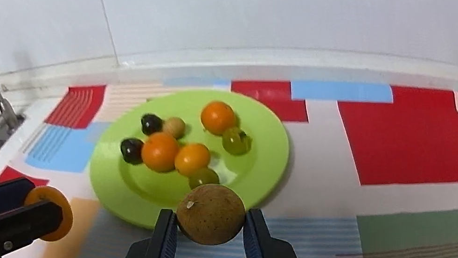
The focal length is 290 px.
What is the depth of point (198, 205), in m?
0.109
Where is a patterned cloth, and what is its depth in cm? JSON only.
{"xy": [401, 186], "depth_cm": 25.0}
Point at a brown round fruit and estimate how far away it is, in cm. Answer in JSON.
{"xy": [211, 213], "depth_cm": 10.7}
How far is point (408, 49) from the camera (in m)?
0.340
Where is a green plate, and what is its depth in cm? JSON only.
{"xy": [134, 192], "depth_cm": 27.7}
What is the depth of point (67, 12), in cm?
39.5
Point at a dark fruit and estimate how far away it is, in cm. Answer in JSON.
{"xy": [129, 146], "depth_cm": 30.4}
